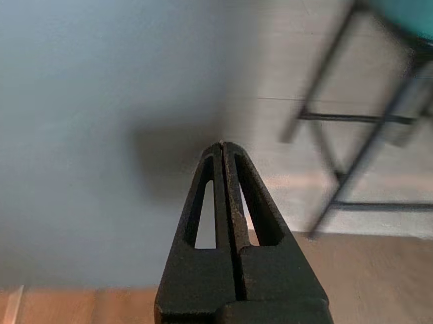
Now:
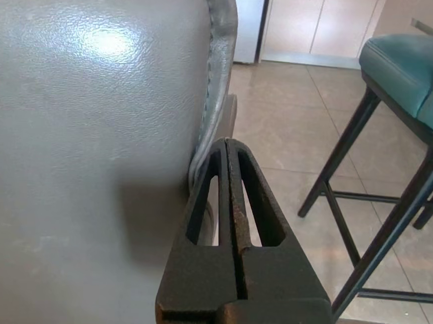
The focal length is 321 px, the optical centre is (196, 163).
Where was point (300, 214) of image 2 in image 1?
[286, 141]
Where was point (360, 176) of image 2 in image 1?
[345, 100]
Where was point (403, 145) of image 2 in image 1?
[391, 66]
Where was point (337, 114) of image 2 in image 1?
[324, 38]
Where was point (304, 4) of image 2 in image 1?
out of view
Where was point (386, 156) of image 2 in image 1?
[373, 78]
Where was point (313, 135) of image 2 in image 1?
[298, 62]
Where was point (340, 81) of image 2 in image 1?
[328, 2]
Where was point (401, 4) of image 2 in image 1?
out of view
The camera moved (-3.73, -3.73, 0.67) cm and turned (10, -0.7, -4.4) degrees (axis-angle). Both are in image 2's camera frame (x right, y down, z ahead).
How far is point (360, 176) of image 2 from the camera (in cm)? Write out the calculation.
Same point in image 1: (345, 100)
Lens distortion: small
Corrected for the turn = (345, 100) rotated by (-10, 0.7, 4.4) degrees = (350, 168)
Parallax in x = 350 - 360 = -10 px
Pixels from centre = 350 - 196 = 154 px
Depth = (focal length * move right - pixels from centre * move ahead) / parallax = (321 * (-3.73) - 154 * 0.67) / (-10) = (-1197.33 - 103.18) / (-10) = -1300.51 / (-10) = 130.1 cm
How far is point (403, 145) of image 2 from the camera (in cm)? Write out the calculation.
Same point in image 1: (391, 66)
Lens distortion: small
Corrected for the turn = (391, 66) rotated by (-10, 0.7, 4.4) degrees = (395, 139)
Parallax in x = 395 - 403 = -8 px, too small to triangulate
Depth ≈ 150.8 cm
